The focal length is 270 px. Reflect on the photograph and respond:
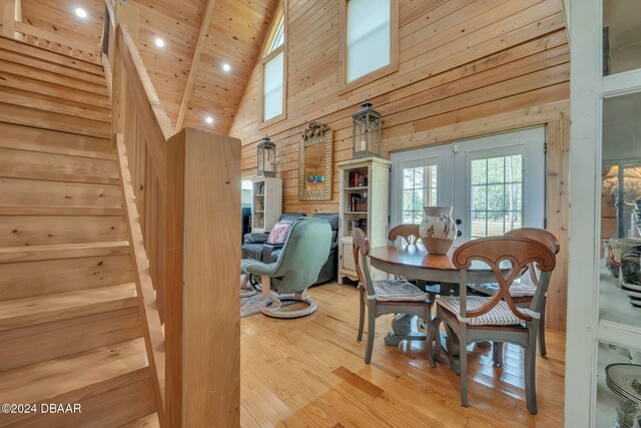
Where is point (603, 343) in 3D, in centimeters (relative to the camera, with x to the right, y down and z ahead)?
(85, 39, 80)

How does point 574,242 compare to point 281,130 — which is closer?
point 574,242

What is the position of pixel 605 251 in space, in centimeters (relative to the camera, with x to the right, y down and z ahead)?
(87, 11, 82)

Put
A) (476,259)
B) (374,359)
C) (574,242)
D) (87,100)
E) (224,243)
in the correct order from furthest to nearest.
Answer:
(87,100) → (374,359) → (476,259) → (574,242) → (224,243)

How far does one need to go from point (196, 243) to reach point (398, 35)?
4037 millimetres

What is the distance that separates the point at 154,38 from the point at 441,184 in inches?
240

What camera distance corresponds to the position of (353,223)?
405cm

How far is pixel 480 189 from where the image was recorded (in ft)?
9.44

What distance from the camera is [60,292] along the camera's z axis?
1186 mm

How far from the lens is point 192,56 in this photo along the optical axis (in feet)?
19.3

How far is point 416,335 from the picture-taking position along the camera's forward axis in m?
2.17

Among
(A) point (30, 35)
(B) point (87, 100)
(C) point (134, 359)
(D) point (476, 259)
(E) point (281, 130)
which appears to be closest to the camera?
(C) point (134, 359)

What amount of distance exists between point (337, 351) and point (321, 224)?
44.0 inches

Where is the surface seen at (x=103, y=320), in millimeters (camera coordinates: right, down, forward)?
(-879, 430, 1084)

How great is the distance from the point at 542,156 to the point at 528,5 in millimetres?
1476

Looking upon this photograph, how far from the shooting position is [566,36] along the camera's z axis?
2340 mm

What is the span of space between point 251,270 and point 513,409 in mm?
2196

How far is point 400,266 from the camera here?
1.75 meters

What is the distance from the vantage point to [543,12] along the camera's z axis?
2477 mm

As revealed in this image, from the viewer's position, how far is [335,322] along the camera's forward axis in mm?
2607

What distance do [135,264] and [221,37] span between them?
6.24 meters

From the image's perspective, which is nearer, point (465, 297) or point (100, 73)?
point (465, 297)

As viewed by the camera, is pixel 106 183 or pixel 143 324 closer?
pixel 143 324
